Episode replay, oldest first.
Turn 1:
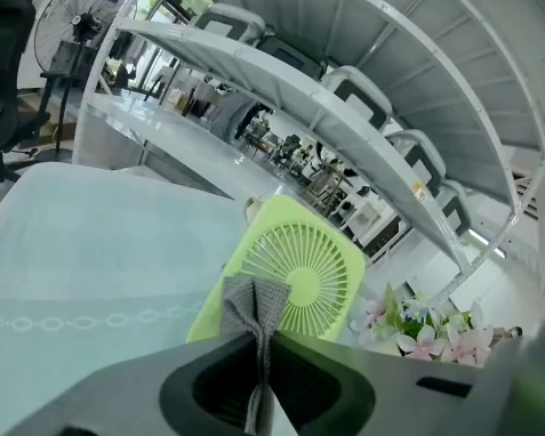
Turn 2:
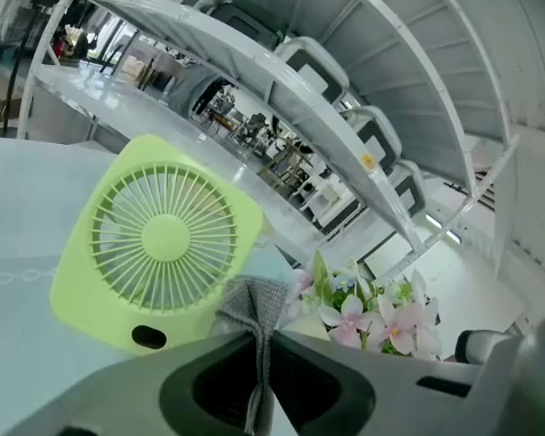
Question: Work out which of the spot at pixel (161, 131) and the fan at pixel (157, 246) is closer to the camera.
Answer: The fan at pixel (157, 246)

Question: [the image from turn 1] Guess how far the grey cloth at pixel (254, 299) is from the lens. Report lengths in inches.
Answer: ~3.9 inches

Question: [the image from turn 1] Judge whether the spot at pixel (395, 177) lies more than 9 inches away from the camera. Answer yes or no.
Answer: Yes

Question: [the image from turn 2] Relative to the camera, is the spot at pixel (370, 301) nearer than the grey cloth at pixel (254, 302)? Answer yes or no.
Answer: No

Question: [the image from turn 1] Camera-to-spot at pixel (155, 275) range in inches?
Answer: ~5.9 inches

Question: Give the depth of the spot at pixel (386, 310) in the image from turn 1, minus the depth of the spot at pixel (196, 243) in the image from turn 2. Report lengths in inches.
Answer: 4.5 inches

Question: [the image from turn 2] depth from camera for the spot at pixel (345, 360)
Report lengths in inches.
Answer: ~2.3 inches

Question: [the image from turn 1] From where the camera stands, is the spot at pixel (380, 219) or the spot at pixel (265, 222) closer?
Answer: The spot at pixel (265, 222)

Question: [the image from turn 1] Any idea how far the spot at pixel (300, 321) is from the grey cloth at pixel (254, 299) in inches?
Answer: ~2.5 inches

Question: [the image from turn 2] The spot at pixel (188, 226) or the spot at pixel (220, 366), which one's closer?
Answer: The spot at pixel (220, 366)

